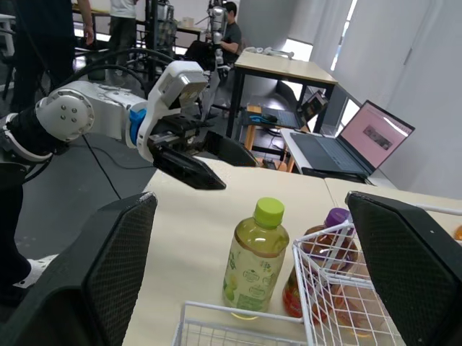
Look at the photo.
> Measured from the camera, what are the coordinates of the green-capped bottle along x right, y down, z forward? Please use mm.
(34, 69, 307)
